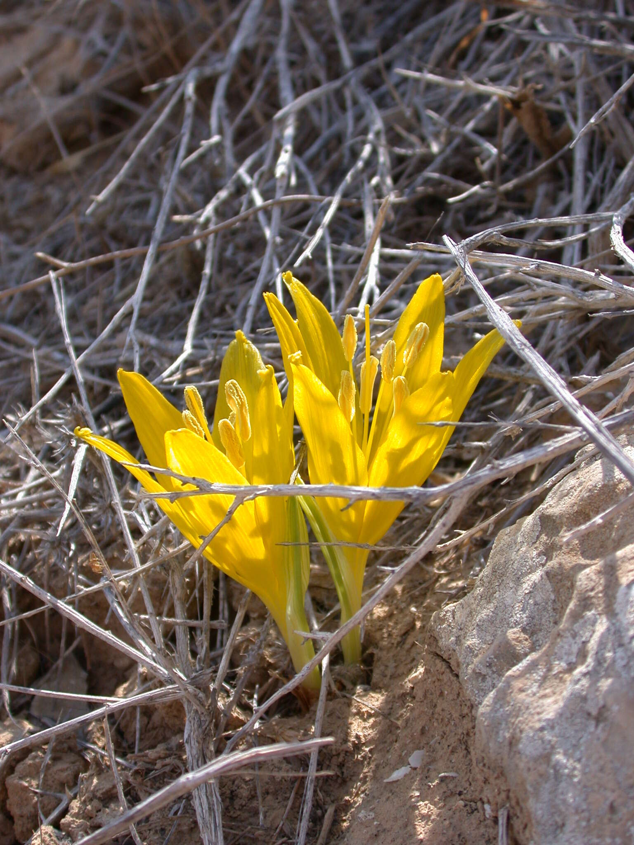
The stamen at pixel (238,409) width?

0.4 cm.

The rock at pixel (62,683) width?

1.8 cm.

Which is nearer to us in this shot, the yellow flower at pixel (353,411) or the rock at pixel (62,683)?

The yellow flower.

